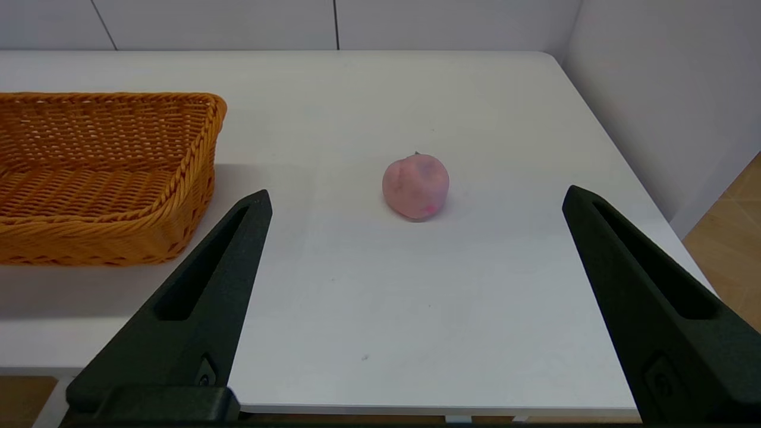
Q: Measure the orange-brown wicker basket located at (98, 172) to the pale pink peach located at (414, 185), straight line. Report lengths in centimeters.
A: About 36.9 cm
Q: Need to know the nearer one: the orange-brown wicker basket or the pale pink peach.
A: The pale pink peach
Q: How broad is the pale pink peach (centimeters)?
A: About 6.6 cm
